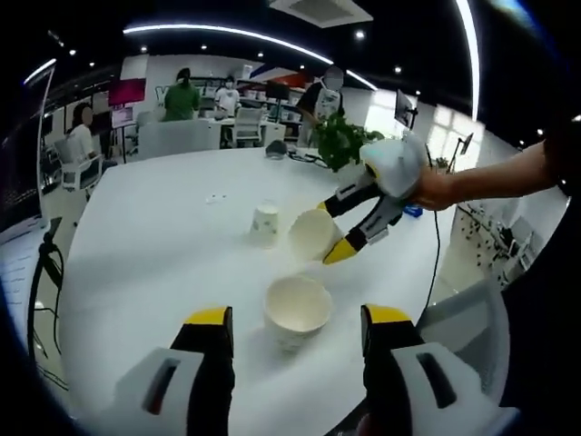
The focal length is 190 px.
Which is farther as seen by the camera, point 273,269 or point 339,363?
point 273,269

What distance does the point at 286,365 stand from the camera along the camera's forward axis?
0.702 feet

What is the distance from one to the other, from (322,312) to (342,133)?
2.454 ft

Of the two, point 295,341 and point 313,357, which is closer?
point 295,341

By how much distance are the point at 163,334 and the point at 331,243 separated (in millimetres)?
292

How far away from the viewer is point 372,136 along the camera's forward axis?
0.775 meters

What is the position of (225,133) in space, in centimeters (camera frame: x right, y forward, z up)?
(-115.0, 281.5, 141.6)

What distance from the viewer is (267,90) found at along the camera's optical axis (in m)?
3.448

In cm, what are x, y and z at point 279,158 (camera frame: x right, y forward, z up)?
(-9.0, 104.5, 33.9)

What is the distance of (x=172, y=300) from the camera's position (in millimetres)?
257

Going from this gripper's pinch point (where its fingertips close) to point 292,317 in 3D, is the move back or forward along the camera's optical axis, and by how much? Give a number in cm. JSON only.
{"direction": "forward", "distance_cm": 5.5}

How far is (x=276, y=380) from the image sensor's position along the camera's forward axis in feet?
0.629

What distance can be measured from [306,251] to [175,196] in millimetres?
486

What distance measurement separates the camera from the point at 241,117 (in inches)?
105.64

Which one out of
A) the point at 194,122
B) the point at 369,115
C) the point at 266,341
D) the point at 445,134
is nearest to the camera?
the point at 266,341

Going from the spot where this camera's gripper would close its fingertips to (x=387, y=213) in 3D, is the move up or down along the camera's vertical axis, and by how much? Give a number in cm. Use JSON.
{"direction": "up", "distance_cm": 5.7}

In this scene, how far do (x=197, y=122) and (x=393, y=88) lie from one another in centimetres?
582.2

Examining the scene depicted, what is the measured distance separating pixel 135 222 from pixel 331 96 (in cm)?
175.6

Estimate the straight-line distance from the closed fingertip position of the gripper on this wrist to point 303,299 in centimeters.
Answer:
8.7

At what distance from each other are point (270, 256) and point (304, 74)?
676.1 centimetres

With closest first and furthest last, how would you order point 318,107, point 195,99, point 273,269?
point 273,269 → point 318,107 → point 195,99

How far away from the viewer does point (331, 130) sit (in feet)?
2.513

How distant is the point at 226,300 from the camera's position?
0.949ft

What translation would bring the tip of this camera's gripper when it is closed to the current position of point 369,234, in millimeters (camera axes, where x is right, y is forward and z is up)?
(102, 118, 29)

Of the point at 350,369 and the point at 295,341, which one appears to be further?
the point at 350,369

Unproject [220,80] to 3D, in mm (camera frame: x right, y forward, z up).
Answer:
(-1953, 3776, 3599)

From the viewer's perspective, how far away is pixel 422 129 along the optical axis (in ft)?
13.591
